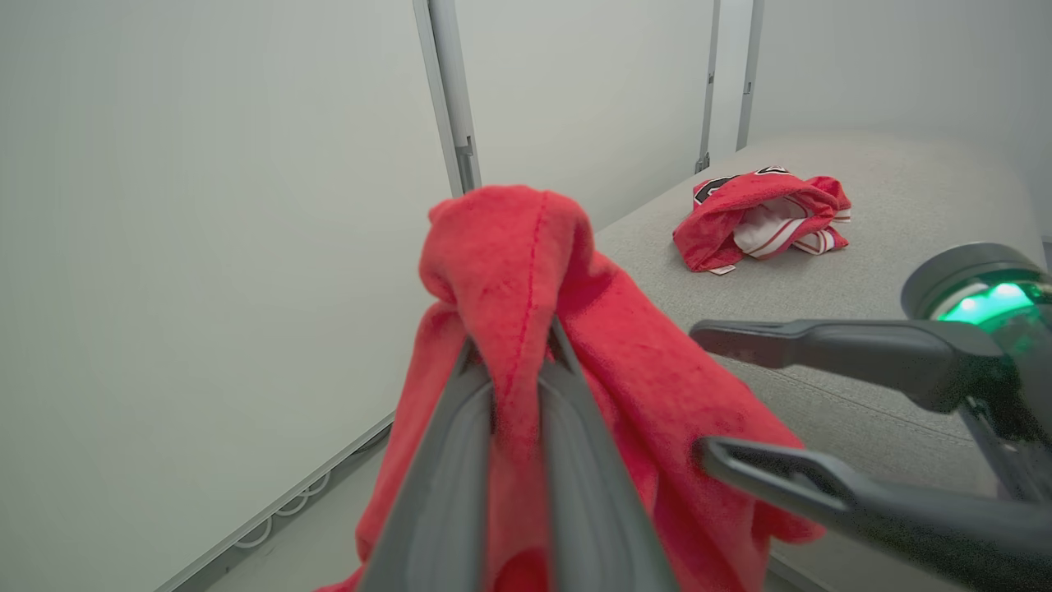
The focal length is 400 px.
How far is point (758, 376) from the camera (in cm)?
37.6
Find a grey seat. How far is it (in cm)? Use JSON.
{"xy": [940, 198], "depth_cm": 56.5}
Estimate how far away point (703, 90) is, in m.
1.334
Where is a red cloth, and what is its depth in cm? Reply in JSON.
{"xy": [765, 212], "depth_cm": 45.5}
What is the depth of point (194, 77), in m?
0.422
